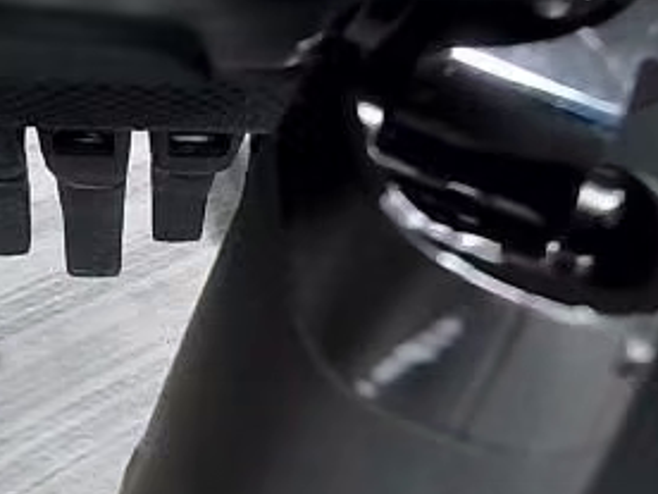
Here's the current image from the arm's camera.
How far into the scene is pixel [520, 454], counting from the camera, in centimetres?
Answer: 8.6
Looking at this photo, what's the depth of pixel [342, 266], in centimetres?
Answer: 8.2
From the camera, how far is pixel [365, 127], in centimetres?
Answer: 8.0
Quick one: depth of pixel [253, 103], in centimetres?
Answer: 8.6
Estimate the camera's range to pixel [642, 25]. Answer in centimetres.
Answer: 8.1
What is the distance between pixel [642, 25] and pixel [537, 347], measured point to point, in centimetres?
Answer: 3.5
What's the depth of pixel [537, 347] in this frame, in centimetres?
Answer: 7.8
